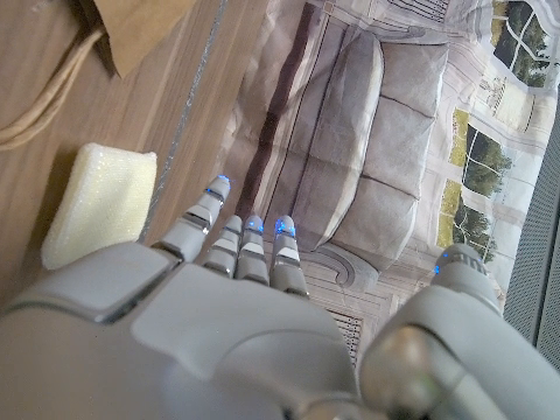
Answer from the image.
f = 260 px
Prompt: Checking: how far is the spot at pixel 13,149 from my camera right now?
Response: The depth is 12.5 cm.

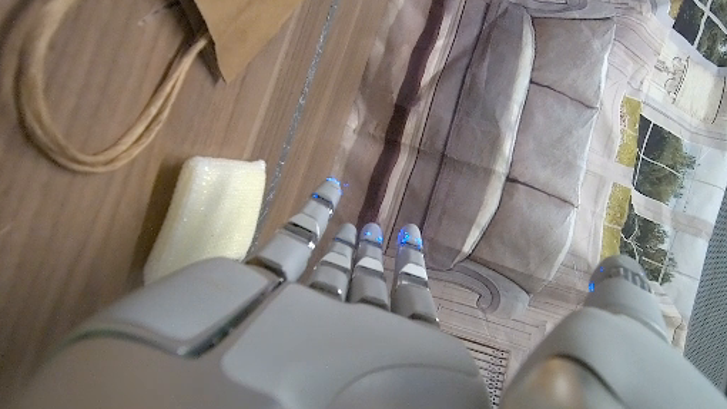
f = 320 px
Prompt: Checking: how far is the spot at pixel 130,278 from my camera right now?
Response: The depth is 19.1 cm.

